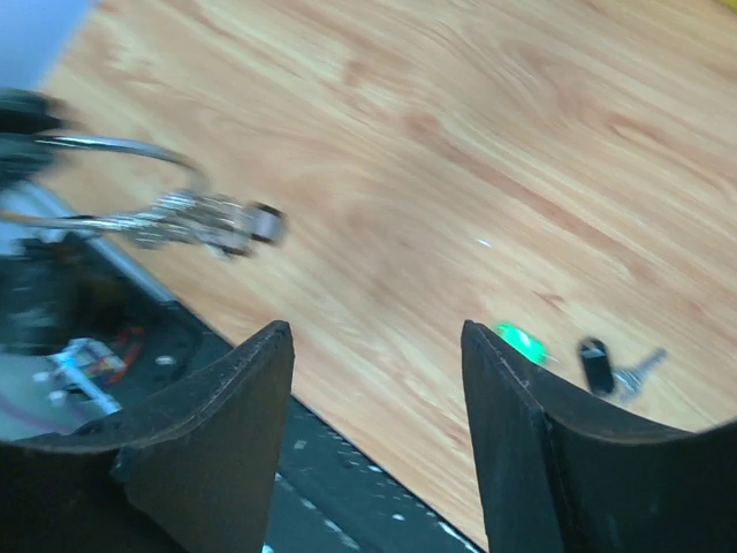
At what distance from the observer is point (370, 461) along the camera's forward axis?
434mm

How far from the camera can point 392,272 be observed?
44.7 centimetres

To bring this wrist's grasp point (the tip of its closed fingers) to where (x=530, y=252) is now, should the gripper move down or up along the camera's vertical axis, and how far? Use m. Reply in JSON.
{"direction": "up", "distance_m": 0.037}

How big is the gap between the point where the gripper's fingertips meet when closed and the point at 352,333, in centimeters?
30.2

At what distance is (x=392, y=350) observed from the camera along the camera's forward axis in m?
0.439

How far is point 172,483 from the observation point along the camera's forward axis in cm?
6.4

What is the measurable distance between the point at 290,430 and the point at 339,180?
23.5cm

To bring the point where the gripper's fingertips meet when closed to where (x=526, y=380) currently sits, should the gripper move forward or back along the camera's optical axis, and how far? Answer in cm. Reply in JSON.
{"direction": "back", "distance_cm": 5.6}

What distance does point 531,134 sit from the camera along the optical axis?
0.433 meters

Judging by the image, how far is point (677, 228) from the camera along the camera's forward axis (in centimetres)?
39.7

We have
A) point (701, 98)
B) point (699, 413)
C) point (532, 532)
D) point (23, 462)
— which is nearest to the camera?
point (23, 462)

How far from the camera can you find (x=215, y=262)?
0.490 metres

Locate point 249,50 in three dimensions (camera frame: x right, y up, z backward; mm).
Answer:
(-123, 234, -509)

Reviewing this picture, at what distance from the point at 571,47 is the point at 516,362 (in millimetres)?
423

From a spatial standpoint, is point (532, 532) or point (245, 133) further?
point (245, 133)

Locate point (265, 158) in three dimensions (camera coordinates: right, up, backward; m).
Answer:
(-0.102, 0.117, -0.490)

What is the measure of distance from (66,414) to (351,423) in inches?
11.75

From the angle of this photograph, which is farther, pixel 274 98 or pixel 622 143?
pixel 274 98

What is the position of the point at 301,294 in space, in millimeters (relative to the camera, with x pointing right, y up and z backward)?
(-63, -17, -465)

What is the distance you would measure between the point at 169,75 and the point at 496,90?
1.123ft

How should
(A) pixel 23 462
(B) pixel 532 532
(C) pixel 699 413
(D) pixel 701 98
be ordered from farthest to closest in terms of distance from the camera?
(D) pixel 701 98 > (C) pixel 699 413 > (B) pixel 532 532 > (A) pixel 23 462

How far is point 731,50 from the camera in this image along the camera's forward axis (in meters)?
0.403

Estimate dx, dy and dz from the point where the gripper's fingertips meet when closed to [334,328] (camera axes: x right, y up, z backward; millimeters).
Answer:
(-28, -31, -305)

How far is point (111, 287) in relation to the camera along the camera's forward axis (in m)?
0.470

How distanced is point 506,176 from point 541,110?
68mm

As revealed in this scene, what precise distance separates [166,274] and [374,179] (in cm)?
23.1

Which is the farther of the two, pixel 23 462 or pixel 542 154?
pixel 542 154
